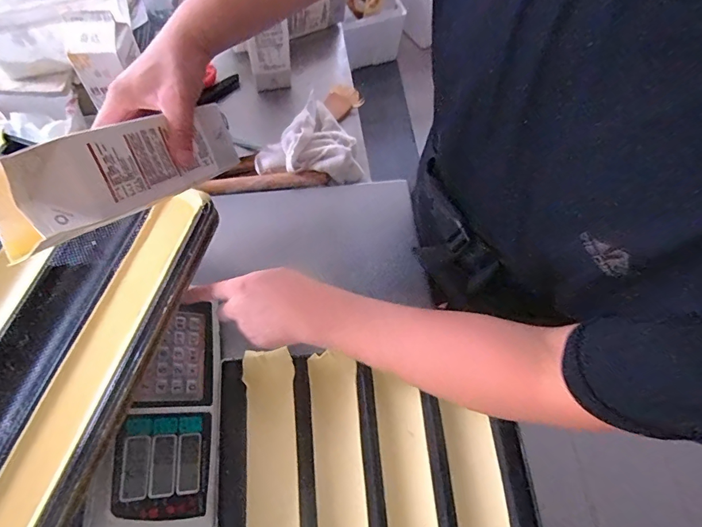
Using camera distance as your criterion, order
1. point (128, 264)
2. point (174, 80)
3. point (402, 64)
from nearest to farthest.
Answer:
point (174, 80), point (128, 264), point (402, 64)

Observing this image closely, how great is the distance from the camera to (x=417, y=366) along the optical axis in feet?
1.247

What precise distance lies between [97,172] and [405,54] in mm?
1878

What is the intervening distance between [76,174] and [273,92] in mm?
601

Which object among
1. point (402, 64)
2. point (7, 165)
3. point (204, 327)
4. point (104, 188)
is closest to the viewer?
point (7, 165)

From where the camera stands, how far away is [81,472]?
0.379 meters

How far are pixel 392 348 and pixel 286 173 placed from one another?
422mm

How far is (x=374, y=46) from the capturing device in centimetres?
199.1

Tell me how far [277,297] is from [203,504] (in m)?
0.291

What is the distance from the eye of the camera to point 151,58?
1.291 feet

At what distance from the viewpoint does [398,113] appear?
2.055 m

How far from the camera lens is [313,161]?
2.316ft

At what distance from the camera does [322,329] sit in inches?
16.58

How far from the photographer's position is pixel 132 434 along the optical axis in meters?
0.465

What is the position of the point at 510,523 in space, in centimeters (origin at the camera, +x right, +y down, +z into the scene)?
(21.0, 34.6, 53.9)

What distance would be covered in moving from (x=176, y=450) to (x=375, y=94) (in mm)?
1917

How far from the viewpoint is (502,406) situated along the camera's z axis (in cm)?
33.9

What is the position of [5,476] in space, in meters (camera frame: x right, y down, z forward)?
(-0.349, 0.216, 0.374)

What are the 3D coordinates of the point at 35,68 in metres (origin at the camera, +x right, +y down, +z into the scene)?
(-0.502, -0.310, 0.626)

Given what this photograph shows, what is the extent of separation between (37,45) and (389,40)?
5.522 feet

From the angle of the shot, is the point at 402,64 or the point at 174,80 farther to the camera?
the point at 402,64

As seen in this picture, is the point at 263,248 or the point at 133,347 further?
the point at 263,248
